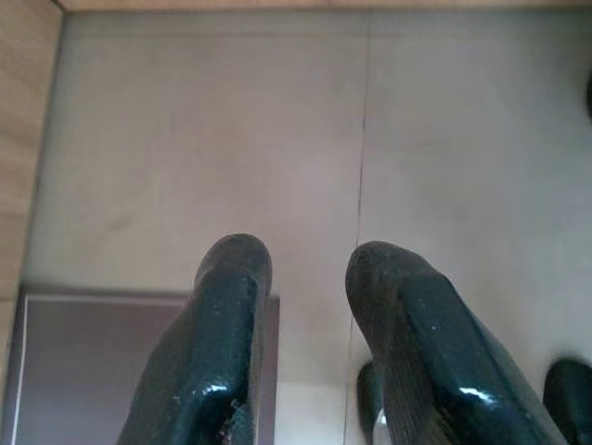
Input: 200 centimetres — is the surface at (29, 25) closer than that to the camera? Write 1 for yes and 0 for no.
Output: 1
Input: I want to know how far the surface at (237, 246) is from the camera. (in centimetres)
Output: 8.9 centimetres
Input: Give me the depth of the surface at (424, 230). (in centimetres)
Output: 65.4 centimetres
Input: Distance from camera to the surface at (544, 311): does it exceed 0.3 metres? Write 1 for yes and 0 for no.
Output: 1
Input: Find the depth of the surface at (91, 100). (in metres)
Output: 0.797 metres
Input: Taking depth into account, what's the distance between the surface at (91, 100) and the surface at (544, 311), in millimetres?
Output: 852 millimetres
